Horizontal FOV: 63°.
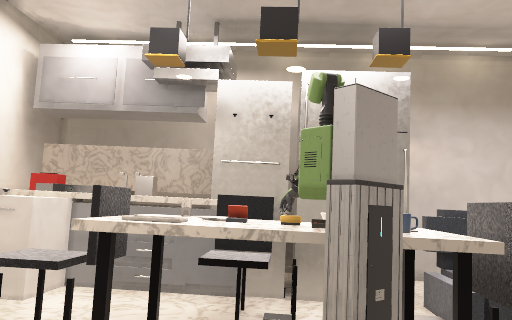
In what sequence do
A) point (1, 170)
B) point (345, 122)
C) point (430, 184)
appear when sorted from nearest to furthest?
1. point (345, 122)
2. point (1, 170)
3. point (430, 184)

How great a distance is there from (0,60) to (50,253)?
2.98m

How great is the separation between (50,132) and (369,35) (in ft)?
14.33

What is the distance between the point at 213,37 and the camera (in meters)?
5.45

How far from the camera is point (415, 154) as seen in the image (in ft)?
18.18

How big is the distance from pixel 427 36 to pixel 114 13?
12.300 ft

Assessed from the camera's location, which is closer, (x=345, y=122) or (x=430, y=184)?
(x=345, y=122)

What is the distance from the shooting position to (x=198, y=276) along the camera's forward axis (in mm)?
3919

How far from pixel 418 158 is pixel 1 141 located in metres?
5.08

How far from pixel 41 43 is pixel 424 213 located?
5.42 m

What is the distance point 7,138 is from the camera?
15.761ft

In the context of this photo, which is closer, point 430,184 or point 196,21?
point 196,21

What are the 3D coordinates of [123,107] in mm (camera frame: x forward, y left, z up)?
(4810, 1524, 604)

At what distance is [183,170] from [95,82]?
144.8 cm

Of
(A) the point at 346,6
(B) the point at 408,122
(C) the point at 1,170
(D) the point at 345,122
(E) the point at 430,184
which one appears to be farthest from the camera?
(E) the point at 430,184

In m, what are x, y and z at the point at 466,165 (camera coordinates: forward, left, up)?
(5.477, -2.757, -0.072)

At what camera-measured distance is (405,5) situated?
4.35 metres

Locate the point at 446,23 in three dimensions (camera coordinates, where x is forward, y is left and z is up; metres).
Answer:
(4.711, -2.147, 1.538)

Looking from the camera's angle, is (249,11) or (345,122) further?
(249,11)

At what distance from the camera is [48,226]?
3.72 meters

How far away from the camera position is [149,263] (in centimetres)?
399.1

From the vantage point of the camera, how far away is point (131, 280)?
396.0 centimetres

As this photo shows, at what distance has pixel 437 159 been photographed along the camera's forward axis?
551.2 centimetres
